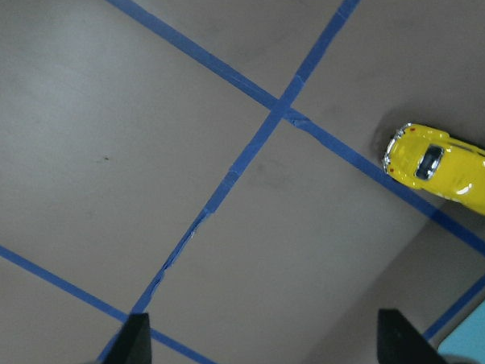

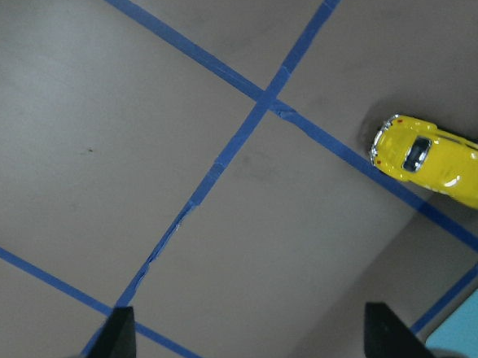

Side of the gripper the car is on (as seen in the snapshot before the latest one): right
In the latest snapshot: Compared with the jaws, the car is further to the right in the image.
